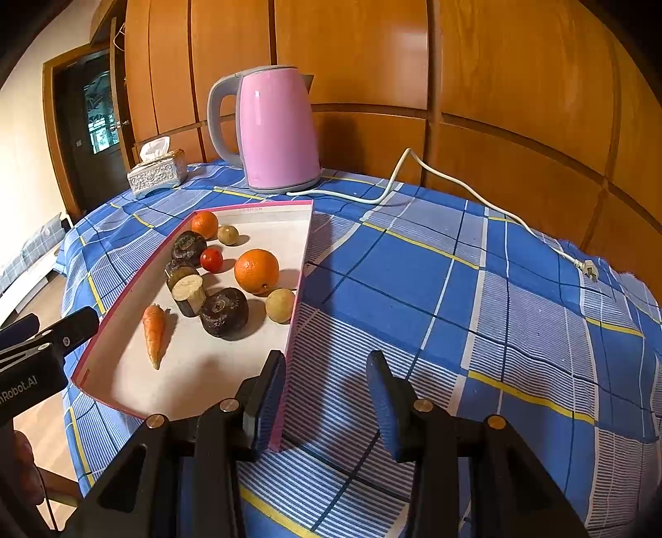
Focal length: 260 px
Q: the depth at the point at <328, 124>, in cm?
A: The camera is 48.9 cm from the point at <328, 124>.
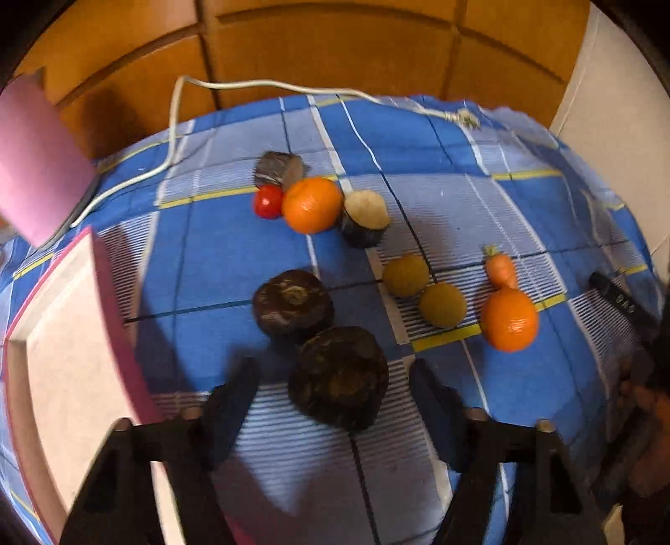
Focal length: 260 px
Q: the depth at the point at <302, 204>, in cm?
A: The camera is 15.3 cm from the point at <302, 204>.
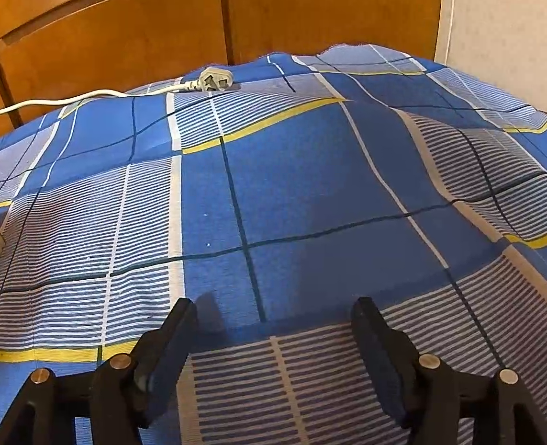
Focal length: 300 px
Q: the depth at the single plug at pixel <215, 81>, in cm?
A: The camera is 28.7 cm from the single plug at pixel <215, 81>.
